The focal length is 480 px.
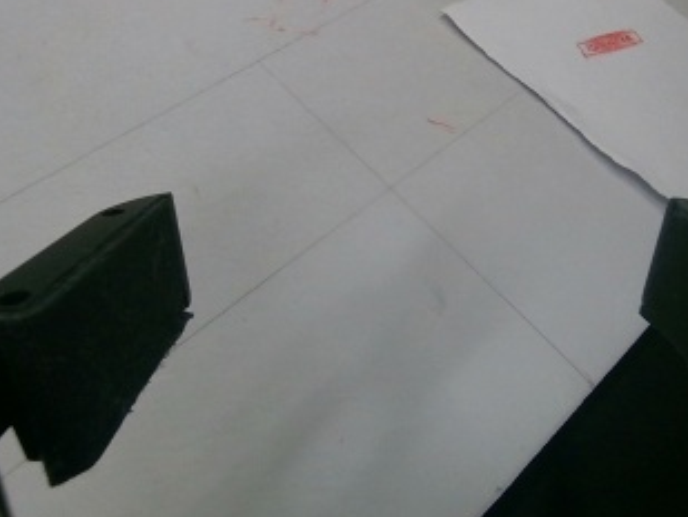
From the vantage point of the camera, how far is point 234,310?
0.176m

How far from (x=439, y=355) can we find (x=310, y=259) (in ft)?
0.195

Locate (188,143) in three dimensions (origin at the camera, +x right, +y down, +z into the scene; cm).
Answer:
(-6.5, -4.8, 20.8)

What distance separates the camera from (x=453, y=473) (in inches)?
5.99

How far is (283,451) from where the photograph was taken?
0.155 meters

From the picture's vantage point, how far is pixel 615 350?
169mm

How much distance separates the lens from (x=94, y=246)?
7.1 centimetres

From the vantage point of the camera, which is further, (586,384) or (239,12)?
(239,12)

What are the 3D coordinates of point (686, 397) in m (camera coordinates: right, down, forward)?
(0.135, 0.055, 0.179)

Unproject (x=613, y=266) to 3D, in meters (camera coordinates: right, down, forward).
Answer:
(0.108, 0.003, 0.184)

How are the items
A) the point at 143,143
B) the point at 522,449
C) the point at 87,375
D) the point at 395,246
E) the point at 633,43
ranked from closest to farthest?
the point at 87,375
the point at 522,449
the point at 395,246
the point at 143,143
the point at 633,43

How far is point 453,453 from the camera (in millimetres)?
155

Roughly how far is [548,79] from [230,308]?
0.181m

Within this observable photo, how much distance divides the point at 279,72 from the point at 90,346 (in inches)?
7.31

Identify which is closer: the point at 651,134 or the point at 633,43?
the point at 651,134

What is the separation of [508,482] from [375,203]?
0.112 m

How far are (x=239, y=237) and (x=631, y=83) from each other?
19.9 cm

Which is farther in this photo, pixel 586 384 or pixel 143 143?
pixel 143 143

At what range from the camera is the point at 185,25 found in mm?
238

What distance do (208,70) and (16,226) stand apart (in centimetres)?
10.2

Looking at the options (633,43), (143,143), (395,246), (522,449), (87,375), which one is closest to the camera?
(87,375)

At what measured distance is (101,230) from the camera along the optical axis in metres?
0.075

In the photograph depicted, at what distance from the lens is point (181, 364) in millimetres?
167
